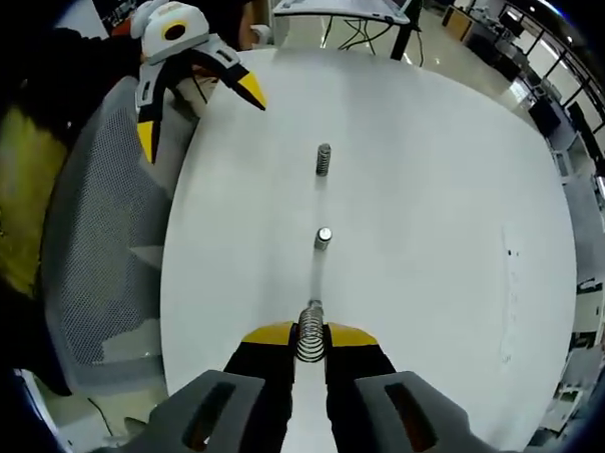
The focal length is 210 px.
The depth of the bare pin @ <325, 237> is 20.1 cm.
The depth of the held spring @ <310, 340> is 10.2 cm.
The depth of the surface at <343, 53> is 37.7 cm.
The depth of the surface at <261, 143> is 29.8 cm.
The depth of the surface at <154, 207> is 27.9 cm.
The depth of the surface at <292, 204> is 27.2 cm.
